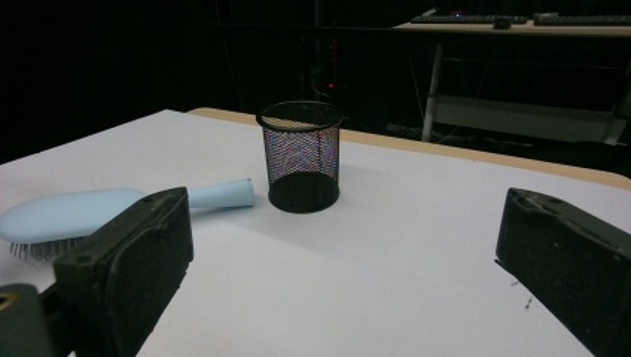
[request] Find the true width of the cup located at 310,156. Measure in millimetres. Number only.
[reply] 73
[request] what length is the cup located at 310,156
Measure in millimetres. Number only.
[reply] 124
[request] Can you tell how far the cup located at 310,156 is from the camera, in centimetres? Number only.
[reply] 31.6
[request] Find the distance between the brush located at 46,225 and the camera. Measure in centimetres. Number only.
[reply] 27.5
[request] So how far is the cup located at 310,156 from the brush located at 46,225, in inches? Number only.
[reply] 9.3
